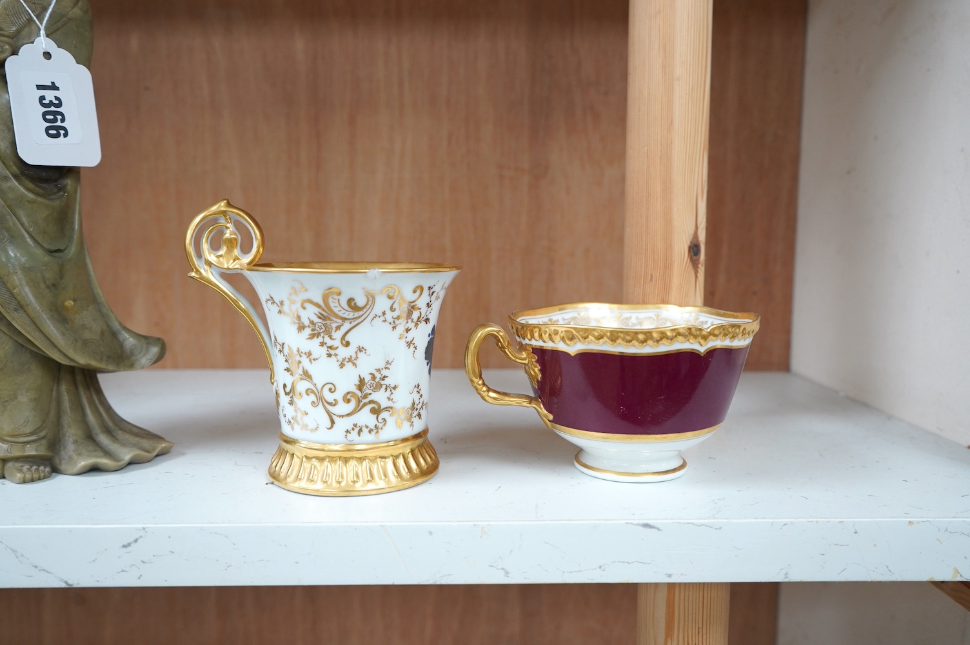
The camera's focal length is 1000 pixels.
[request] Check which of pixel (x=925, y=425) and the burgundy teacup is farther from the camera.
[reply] Pixel (x=925, y=425)
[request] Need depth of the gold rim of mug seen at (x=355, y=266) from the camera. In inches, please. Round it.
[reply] 16 inches
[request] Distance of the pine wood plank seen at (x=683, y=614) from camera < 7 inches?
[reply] No
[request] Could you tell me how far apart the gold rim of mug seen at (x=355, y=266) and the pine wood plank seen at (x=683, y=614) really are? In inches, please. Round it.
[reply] 8 inches
